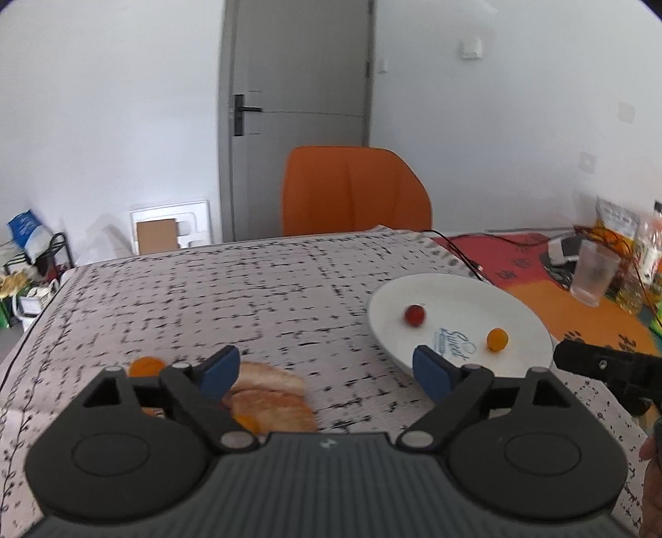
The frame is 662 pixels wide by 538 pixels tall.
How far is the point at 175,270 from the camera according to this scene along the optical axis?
1.421ft

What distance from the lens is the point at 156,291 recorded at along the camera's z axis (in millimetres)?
378

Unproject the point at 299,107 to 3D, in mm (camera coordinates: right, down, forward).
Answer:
(-158, -936, 1527)

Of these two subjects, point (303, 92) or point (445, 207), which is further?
point (303, 92)

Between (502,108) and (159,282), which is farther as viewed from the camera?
(502,108)

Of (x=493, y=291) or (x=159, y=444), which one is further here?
(x=493, y=291)

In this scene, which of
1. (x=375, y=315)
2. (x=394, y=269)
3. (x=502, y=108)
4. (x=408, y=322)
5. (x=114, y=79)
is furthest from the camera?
(x=114, y=79)

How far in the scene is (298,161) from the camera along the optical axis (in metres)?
0.76

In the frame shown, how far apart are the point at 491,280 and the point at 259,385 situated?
0.42 metres

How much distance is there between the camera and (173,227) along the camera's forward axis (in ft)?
5.01

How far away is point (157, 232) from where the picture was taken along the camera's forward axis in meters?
1.50

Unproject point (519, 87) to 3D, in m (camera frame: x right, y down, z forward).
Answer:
(0.628, -0.622, 0.724)

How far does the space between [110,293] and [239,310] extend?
212 millimetres

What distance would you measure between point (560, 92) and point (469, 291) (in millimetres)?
786

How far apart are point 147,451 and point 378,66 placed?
192.7 centimetres

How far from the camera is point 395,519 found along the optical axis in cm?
3.8

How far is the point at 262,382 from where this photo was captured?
9.04 inches

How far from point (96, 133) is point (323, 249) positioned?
1589 millimetres

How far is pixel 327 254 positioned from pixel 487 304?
0.26 m

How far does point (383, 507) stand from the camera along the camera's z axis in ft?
0.13

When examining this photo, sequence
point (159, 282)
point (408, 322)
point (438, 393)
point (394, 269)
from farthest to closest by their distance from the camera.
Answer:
point (394, 269)
point (159, 282)
point (408, 322)
point (438, 393)

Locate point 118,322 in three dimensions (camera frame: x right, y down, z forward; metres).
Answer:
(-0.254, 0.056, 0.308)

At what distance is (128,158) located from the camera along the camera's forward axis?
4.342 feet
